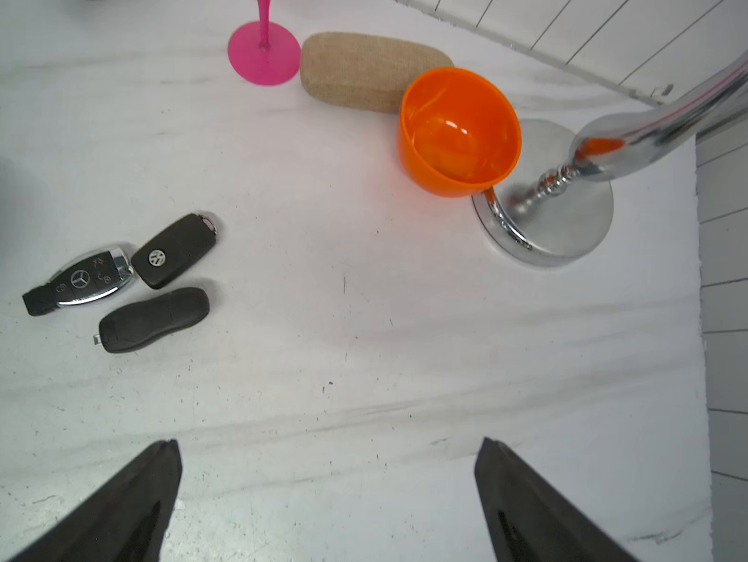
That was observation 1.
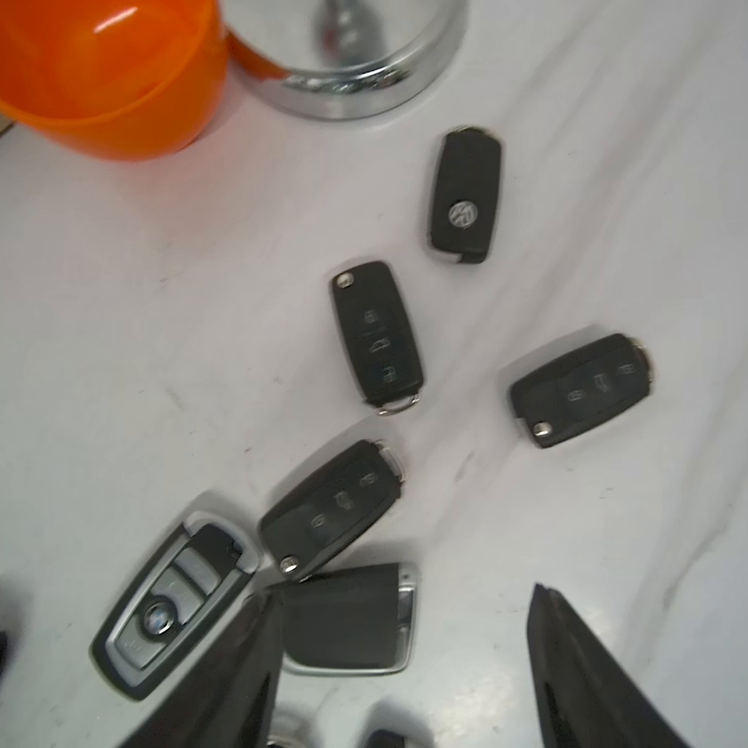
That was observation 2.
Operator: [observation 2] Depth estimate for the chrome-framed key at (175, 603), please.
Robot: 7.1 inches
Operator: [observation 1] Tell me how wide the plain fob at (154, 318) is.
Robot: 1.3 inches
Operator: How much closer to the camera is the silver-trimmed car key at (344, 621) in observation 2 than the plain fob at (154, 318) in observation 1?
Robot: 3.5 inches
